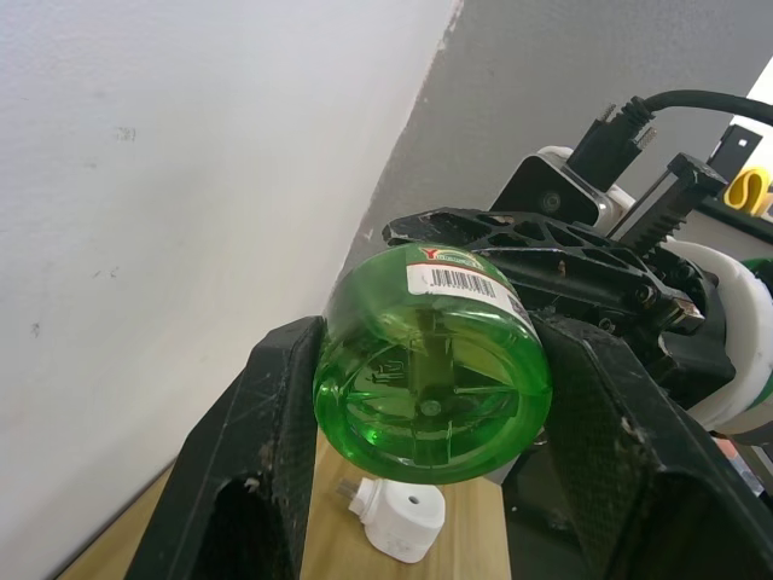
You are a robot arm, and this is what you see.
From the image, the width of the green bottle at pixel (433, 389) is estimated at 4.1 centimetres.
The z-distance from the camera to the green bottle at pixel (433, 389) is 8.6 centimetres.
